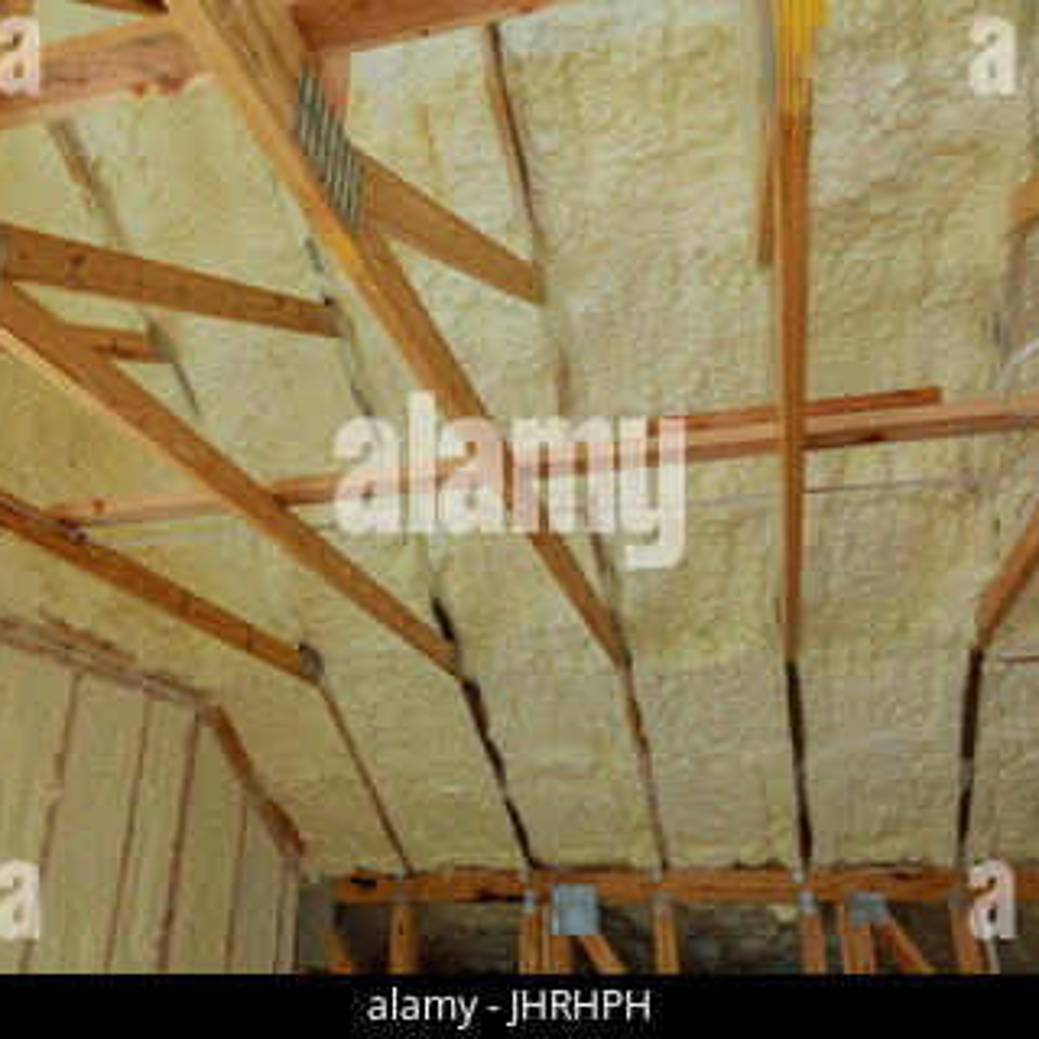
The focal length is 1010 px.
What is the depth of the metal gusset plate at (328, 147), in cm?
172.6
